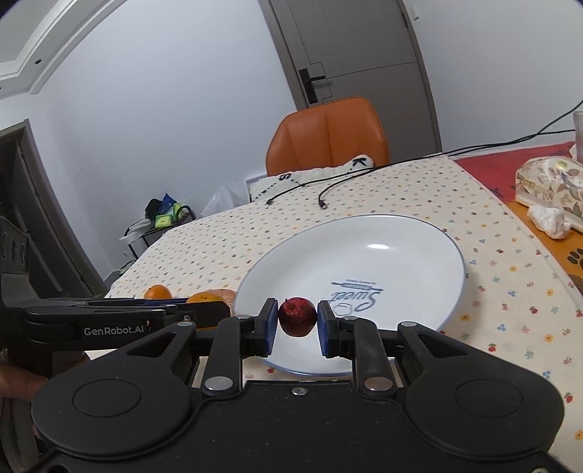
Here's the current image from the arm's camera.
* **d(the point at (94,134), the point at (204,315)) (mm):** 2514
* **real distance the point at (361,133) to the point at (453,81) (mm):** 808
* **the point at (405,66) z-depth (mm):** 1377
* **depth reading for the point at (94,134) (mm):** 1732
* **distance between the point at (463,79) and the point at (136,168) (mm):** 2321
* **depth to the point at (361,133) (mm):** 844
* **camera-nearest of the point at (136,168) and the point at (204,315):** point at (204,315)
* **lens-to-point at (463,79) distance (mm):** 979
